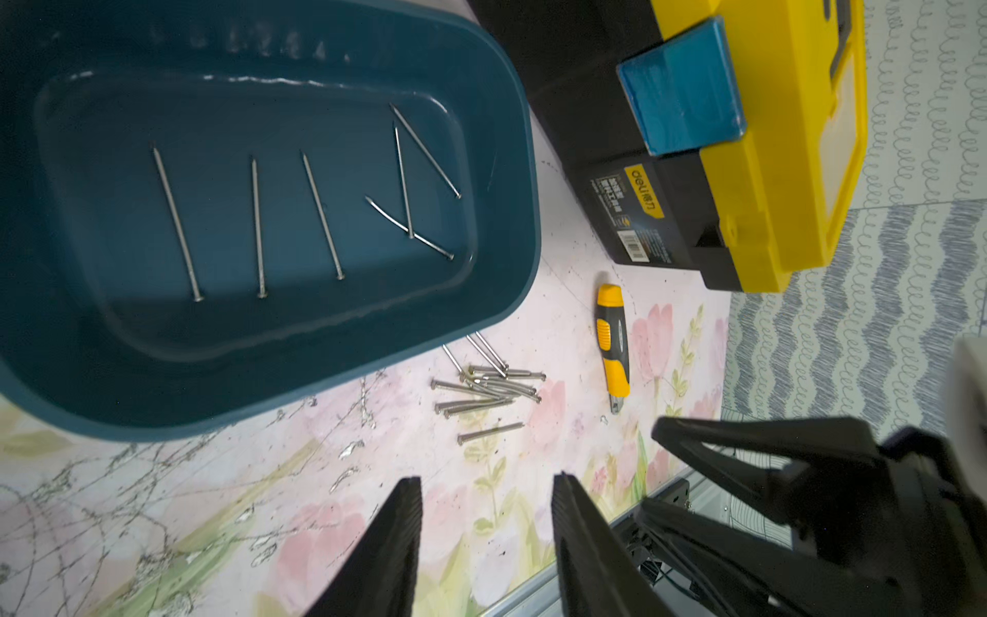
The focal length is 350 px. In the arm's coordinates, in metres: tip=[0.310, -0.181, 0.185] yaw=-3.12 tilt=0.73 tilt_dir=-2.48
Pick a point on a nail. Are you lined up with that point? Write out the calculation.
Nail: pixel (162, 174)
Spot straight below the gripper: (339, 369)
Gap right in the image ≈ -0.081 m
Gap up in the image ≈ 0.105 m
Image right, in the arm's axes = (cos(yaw), sin(yaw)) = (cos(-3.12), sin(-3.12)) = (-1.000, -0.022)
Image up, in the arm's axes = (-sin(yaw), cos(yaw)) = (0.022, -1.000)
Move = gap right · image right + gap up · image up = -0.081 · (-1.000, -0.022) + 0.105 · (0.022, -1.000) = (0.083, -0.103) m
Target = tip + move = (0.310, -0.181) + (0.083, -0.103) = (0.393, -0.284) m
Distance to move = √(0.083² + (-0.103)²) = 0.132 m
Lined up (within 0.02 m)? 0.132 ≥ 0.02, so no
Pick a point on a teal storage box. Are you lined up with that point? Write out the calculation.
Teal storage box: pixel (265, 80)
Spot straight below the gripper: (339, 369)
Gap right in the image ≈ -0.037 m
Gap up in the image ≈ 0.158 m
Image right, in the arm's axes = (cos(yaw), sin(yaw)) = (cos(-3.12), sin(-3.12)) = (-1.000, -0.022)
Image up, in the arm's axes = (-sin(yaw), cos(yaw)) = (0.022, -1.000)
Move = gap right · image right + gap up · image up = -0.037 · (-1.000, -0.022) + 0.158 · (0.022, -1.000) = (0.040, -0.157) m
Target = tip + move = (0.310, -0.181) + (0.040, -0.157) = (0.350, -0.338) m
Distance to move = √(0.040² + (-0.157)²) = 0.162 m
Lined up (within 0.02 m)? 0.162 ≥ 0.02, so no
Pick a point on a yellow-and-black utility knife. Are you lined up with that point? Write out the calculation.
Yellow-and-black utility knife: pixel (611, 324)
Spot straight below the gripper: (339, 369)
Gap right in the image ≈ 0.276 m
Gap up in the image ≈ 0.008 m
Image right, in the arm's axes = (cos(yaw), sin(yaw)) = (cos(-3.12), sin(-3.12)) = (-1.000, -0.022)
Image up, in the arm's axes = (-sin(yaw), cos(yaw)) = (0.022, -1.000)
Move = gap right · image right + gap up · image up = 0.276 · (-1.000, -0.022) + 0.008 · (0.022, -1.000) = (-0.276, -0.014) m
Target = tip + move = (0.310, -0.181) + (-0.276, -0.014) = (0.034, -0.195) m
Distance to move = √((-0.276)² + (-0.014)²) = 0.276 m
Lined up (within 0.02 m)? 0.276 ≥ 0.02, so no
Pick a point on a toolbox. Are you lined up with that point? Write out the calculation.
Toolbox: pixel (700, 104)
Spot straight below the gripper: (339, 369)
Gap right in the image ≈ 0.170 m
Gap up in the image ≈ 0.150 m
Image right, in the arm's axes = (cos(yaw), sin(yaw)) = (cos(-3.12), sin(-3.12)) = (-1.000, -0.022)
Image up, in the arm's axes = (-sin(yaw), cos(yaw)) = (0.022, -1.000)
Move = gap right · image right + gap up · image up = 0.170 · (-1.000, -0.022) + 0.150 · (0.022, -1.000) = (-0.167, -0.154) m
Target = tip + move = (0.310, -0.181) + (-0.167, -0.154) = (0.143, -0.335) m
Distance to move = √((-0.167)² + (-0.154)²) = 0.227 m
Lined up (within 0.02 m)? 0.227 ≥ 0.02, so no
